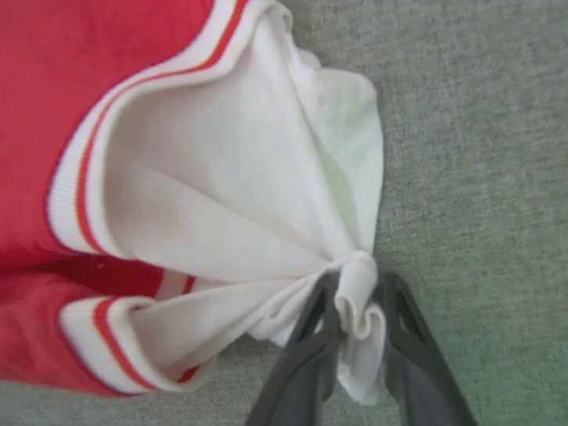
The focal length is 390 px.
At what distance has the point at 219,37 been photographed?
10.3cm

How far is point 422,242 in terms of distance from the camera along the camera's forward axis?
0.104m

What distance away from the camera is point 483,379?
0.096m

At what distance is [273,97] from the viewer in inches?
4.07

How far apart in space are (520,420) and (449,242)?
5.4cm

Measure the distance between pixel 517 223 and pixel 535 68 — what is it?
0.131 feet

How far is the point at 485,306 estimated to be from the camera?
0.096m

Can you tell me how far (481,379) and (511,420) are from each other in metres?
0.015

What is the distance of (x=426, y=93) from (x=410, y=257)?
45 mm

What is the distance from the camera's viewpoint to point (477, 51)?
3.70 inches

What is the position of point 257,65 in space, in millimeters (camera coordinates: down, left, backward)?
(-37, 6, -103)

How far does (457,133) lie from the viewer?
99mm

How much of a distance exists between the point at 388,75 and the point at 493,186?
0.042m

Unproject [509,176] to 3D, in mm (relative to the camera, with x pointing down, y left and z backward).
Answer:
(-10, -59, -94)

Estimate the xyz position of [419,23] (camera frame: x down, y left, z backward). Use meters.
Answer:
(-0.051, -0.036, -0.100)

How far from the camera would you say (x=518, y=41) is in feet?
0.294

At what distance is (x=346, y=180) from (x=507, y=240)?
0.153 ft

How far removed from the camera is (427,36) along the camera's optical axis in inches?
3.90
